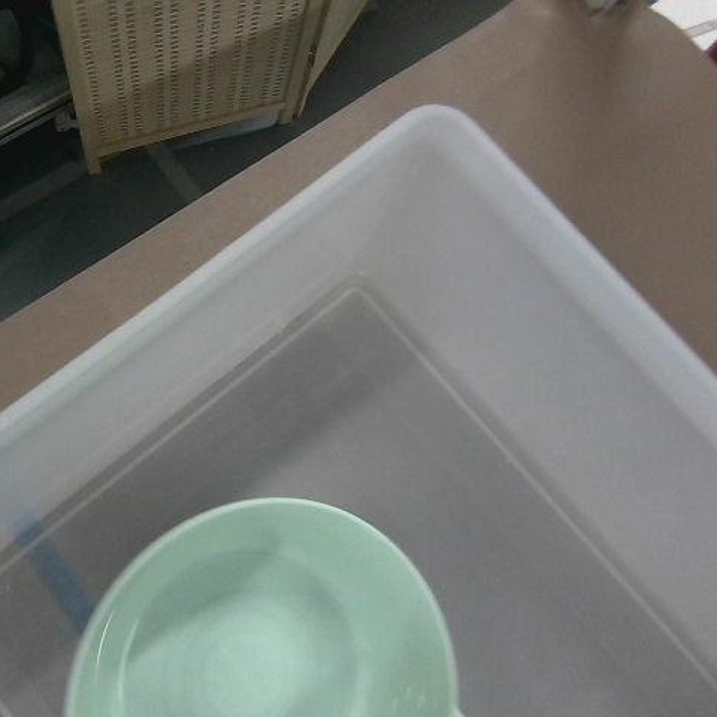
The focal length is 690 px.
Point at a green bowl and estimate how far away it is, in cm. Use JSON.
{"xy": [272, 605], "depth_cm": 26.2}
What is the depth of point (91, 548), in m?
0.261
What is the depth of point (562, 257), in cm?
21.2
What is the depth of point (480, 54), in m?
0.351
